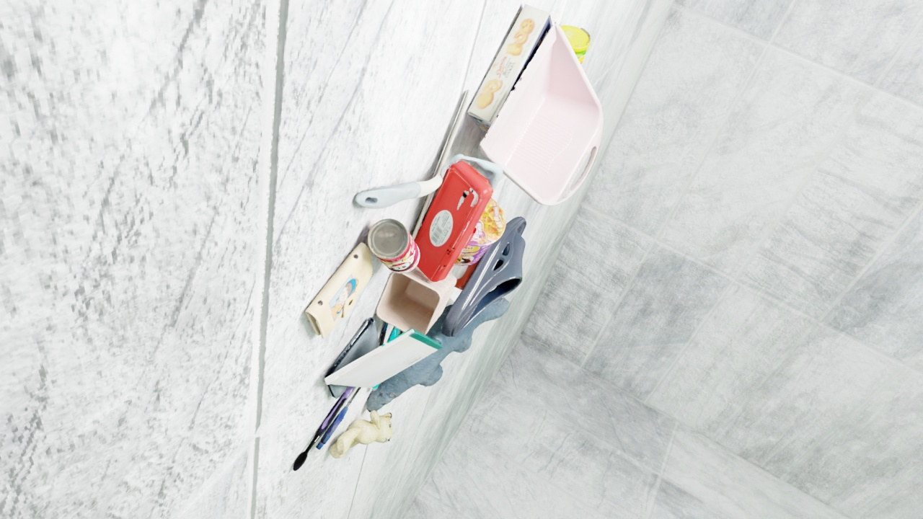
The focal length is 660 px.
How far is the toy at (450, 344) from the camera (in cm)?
129.5
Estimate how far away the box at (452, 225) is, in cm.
100.3
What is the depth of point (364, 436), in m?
1.231
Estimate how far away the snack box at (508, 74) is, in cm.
104.5
